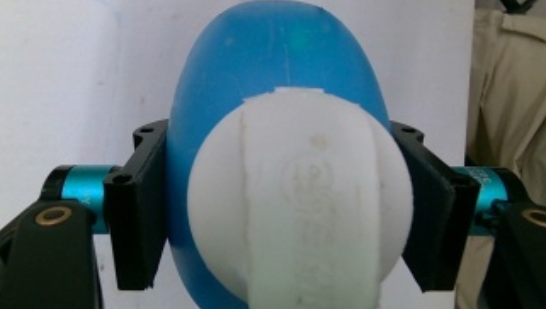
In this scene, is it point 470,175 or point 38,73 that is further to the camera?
point 38,73

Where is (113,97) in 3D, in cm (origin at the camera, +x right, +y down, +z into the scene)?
(-13.1, -4.7, 29.0)

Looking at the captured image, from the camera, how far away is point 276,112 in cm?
6.4

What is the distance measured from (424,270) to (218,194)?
0.054 meters

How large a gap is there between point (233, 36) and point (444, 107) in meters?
0.267

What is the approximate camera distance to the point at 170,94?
29.4 centimetres

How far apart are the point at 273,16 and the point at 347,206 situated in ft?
0.183

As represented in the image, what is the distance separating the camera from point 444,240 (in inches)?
3.24

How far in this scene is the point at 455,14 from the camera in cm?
31.1

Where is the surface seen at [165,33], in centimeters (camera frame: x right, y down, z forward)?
(-8.9, -10.0, 29.4)

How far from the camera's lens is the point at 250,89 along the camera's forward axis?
3.20 inches

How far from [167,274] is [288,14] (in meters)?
0.255

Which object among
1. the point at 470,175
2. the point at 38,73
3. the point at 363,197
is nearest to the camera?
the point at 363,197

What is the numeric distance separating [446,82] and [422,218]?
0.846ft

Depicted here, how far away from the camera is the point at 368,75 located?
0.305 ft

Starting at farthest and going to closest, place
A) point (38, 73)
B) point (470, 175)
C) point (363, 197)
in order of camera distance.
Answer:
point (38, 73)
point (470, 175)
point (363, 197)

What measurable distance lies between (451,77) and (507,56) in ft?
0.503

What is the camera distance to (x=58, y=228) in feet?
0.212

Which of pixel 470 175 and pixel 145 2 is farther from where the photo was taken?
pixel 145 2

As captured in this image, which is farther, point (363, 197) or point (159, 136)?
point (159, 136)

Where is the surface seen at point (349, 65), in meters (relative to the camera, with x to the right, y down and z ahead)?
(0.018, -0.021, 0.089)

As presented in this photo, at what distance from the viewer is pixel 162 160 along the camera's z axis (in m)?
0.091

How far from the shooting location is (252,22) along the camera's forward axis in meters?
0.091
